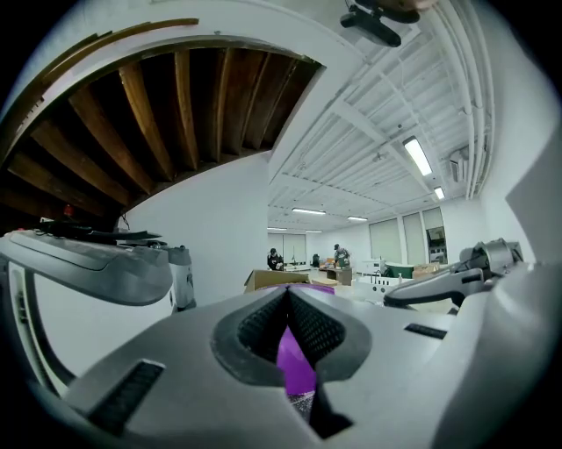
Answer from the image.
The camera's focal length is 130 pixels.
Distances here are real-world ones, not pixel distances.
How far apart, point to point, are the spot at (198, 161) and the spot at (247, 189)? They're about 0.66 m apart.
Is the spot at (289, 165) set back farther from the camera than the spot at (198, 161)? Yep.
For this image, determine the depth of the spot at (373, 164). Somewhere near 2.11 m.
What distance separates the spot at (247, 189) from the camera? 1.61 m from the camera.
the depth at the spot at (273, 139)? It's about 1.66 m away.
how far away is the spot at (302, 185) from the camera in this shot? Approximately 2.81 m.
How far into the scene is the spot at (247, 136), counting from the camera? 1.39 m or so.
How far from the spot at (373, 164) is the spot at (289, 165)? I get 1.62 m.
